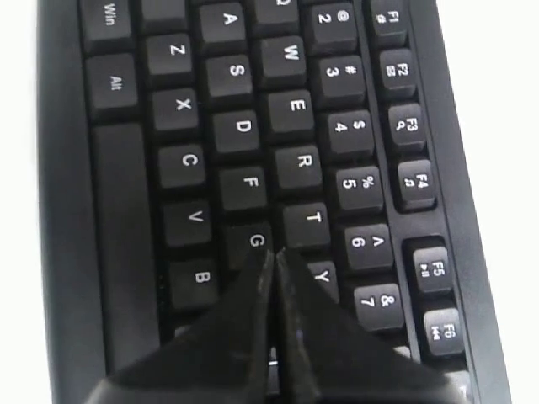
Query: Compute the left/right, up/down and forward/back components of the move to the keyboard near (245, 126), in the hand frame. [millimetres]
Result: 9 mm to the left, 44 mm up and 35 mm forward to get there.
